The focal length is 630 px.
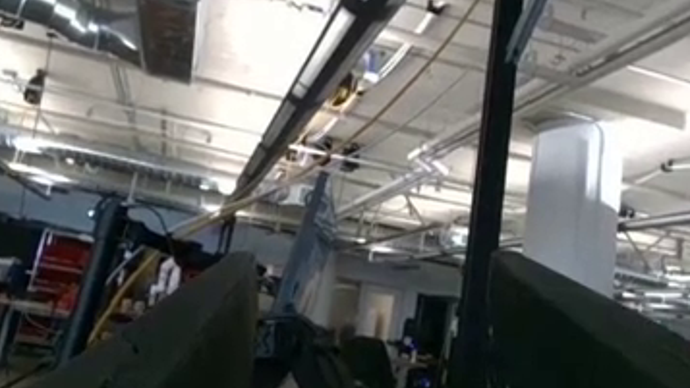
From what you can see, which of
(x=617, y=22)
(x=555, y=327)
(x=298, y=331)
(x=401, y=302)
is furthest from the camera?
(x=401, y=302)

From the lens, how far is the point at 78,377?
6.2 centimetres

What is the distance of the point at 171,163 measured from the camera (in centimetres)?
578.1

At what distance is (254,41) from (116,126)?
2.362 m

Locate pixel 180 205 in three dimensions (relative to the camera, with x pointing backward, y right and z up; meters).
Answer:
(-5.867, -1.557, -0.106)

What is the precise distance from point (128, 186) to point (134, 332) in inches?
241.06

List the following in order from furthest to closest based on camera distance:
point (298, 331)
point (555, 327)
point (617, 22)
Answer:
point (617, 22)
point (298, 331)
point (555, 327)

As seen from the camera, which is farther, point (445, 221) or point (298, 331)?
point (445, 221)

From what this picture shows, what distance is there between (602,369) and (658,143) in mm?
5152

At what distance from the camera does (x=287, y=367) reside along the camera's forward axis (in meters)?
0.685

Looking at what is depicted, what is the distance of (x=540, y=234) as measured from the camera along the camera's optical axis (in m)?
4.330

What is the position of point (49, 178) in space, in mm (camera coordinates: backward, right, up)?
(-5651, -2734, 143)

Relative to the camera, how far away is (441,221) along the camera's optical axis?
5.602 m

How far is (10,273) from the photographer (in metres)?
5.444

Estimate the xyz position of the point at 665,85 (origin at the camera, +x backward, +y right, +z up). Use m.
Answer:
(-3.922, 1.985, 0.674)

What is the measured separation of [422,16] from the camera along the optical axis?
3574 mm

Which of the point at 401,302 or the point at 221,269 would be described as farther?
the point at 401,302

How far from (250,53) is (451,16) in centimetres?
135.6

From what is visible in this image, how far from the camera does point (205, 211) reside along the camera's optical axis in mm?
5923

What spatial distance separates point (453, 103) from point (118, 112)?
3015 mm

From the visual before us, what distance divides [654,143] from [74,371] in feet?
16.990

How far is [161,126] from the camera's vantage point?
5714 millimetres

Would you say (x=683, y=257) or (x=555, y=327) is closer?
(x=555, y=327)
